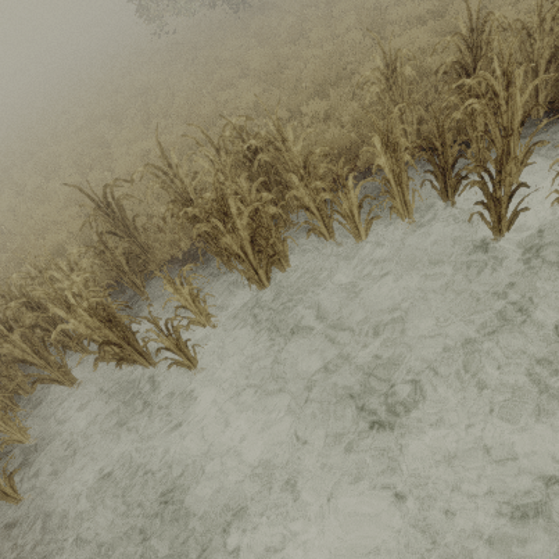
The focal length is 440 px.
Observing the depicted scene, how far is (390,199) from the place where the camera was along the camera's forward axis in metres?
5.83

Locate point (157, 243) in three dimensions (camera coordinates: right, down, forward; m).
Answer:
(-2.35, -0.66, 8.72)

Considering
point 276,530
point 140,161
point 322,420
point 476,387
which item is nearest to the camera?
point 276,530

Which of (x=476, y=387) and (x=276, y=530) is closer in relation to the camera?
(x=276, y=530)

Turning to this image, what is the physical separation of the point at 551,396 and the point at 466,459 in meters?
0.98

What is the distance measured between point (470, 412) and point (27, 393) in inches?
262

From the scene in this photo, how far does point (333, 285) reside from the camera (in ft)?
20.1

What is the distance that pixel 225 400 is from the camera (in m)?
5.45

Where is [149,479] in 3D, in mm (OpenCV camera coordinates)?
(-1515, 2342, 5017)

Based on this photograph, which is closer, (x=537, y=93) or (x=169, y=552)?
(x=169, y=552)

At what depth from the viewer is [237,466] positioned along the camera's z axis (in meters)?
4.69

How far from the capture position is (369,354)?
5096 millimetres

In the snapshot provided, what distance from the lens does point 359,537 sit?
371 cm

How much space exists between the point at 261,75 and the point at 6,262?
8.29 metres

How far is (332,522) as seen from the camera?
389 cm

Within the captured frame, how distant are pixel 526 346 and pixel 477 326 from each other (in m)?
0.52

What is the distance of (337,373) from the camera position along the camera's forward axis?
5067 millimetres

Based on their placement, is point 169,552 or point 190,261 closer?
point 169,552

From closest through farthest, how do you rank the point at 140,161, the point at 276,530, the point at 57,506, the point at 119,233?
the point at 276,530
the point at 57,506
the point at 119,233
the point at 140,161

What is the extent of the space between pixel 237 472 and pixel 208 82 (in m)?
13.9

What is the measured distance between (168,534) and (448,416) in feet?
10.2

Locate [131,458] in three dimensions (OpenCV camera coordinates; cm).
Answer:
(-183, 223, 536)

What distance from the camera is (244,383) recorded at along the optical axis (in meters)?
5.52
